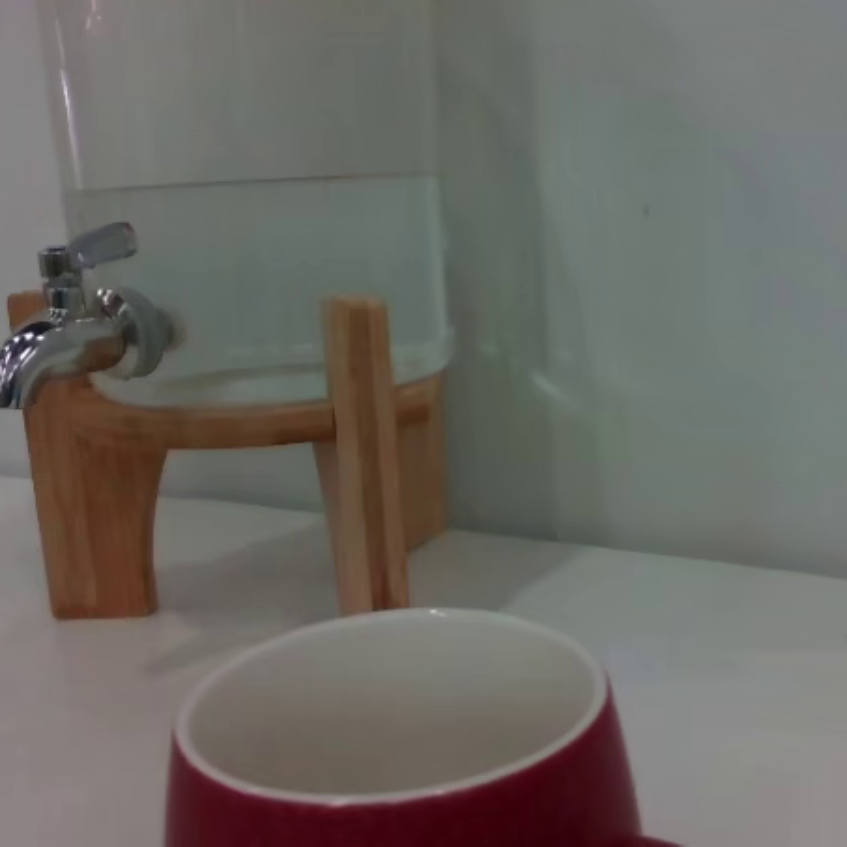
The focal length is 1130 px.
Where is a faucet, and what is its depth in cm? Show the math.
Pixel: (68, 324)
Edges: (50, 249), (83, 370)
Apparent size = sqrt((83 - 50)^2 + (370 - 249)^2) = 125 px
True size: about 4.3 cm
Distance = focal length * true size / apparent size = 1130 * 4.3 / 125 = 38.9 cm
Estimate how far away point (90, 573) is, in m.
0.506
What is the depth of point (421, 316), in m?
0.456
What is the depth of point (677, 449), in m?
0.539
